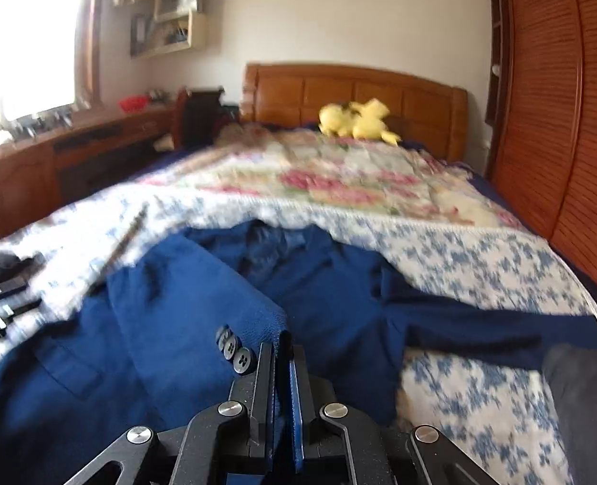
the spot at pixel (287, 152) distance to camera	140 cm
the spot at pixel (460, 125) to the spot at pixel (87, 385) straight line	208 cm
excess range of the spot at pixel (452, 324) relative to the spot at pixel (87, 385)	14 cm
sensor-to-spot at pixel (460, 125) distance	159 cm
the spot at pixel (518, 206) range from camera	104 cm
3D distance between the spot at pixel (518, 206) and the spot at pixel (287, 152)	113 cm
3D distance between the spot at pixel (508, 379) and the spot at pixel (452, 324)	12 cm
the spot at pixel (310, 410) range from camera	7 cm
